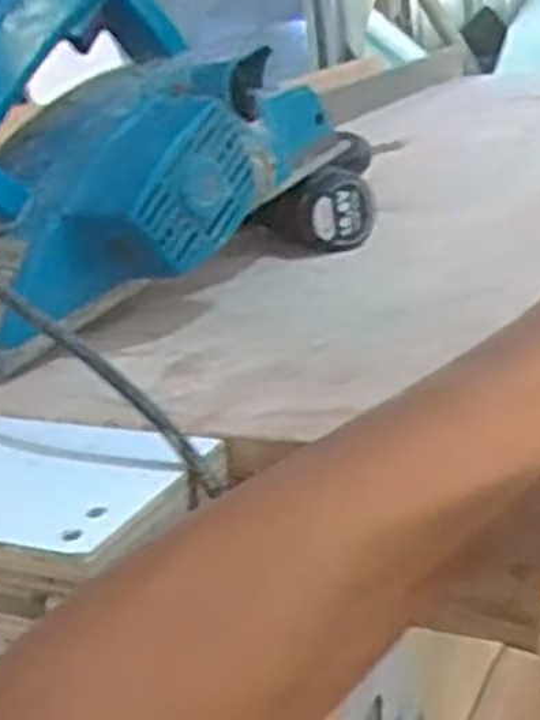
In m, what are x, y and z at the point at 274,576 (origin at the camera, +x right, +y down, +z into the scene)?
(0.001, 0.056, 0.253)

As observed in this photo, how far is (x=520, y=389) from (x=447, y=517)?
40mm

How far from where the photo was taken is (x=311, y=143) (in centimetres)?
58.7

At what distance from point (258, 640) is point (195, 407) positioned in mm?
150

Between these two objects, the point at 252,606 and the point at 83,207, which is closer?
the point at 252,606

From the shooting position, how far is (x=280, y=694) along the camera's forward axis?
0.843 feet

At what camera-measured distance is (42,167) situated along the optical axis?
480mm

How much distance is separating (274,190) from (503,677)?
74.9cm

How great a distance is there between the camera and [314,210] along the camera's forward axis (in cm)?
57.8

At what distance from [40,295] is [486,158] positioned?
0.418m

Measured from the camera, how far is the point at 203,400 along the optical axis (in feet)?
1.306

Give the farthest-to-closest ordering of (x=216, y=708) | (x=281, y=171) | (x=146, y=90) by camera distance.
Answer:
(x=281, y=171)
(x=146, y=90)
(x=216, y=708)

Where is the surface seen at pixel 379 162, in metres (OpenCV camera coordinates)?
(0.083, -0.147, 0.754)

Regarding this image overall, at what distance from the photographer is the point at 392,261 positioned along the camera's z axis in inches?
21.79

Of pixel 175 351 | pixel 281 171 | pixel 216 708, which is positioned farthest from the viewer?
pixel 281 171

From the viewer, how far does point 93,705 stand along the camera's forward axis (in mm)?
241

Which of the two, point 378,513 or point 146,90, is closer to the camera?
point 378,513

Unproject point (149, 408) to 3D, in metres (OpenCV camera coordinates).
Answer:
(-0.042, 0.017, 0.345)

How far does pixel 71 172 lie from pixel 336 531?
0.942ft

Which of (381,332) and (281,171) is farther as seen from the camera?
(281,171)

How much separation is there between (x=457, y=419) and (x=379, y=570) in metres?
0.046

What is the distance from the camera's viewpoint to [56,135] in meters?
0.498

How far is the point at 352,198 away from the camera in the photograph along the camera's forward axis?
58.1 centimetres
